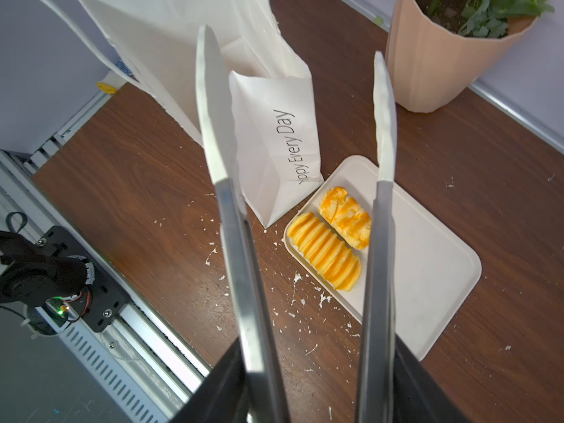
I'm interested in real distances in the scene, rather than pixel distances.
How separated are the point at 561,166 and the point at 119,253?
88.6cm

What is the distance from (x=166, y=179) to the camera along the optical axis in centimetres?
51.2

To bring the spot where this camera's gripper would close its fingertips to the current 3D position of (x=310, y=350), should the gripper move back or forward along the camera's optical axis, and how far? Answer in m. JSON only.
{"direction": "forward", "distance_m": 0.312}

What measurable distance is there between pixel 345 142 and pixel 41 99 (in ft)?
2.092

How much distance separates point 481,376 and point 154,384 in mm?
544

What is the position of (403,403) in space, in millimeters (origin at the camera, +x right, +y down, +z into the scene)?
(31, 45, 57)

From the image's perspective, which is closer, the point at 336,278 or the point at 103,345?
the point at 336,278

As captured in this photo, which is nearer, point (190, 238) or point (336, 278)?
point (336, 278)

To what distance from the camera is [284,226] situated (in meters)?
0.459

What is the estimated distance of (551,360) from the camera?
350 mm

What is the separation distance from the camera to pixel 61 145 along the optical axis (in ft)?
1.878

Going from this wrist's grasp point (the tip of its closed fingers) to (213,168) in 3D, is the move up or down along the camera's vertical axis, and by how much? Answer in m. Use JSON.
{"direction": "up", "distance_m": 0.066}

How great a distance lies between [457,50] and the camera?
0.306 meters

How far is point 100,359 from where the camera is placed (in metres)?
0.438

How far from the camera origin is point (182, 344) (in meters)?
0.435

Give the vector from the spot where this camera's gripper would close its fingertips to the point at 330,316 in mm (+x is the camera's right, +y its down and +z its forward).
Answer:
(73, 122, 322)

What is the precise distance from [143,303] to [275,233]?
0.263 meters

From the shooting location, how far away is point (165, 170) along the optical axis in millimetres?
516

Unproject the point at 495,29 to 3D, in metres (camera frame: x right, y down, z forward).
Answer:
(0.328, -0.261, 0.333)

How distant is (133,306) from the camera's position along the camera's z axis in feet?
1.508

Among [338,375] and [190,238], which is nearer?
[338,375]

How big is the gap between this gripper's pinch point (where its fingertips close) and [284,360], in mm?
364

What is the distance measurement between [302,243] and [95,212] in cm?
42.4

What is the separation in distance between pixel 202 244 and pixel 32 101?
1.468 feet

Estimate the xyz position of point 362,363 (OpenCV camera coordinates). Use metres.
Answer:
(0.022, 0.039, 0.063)
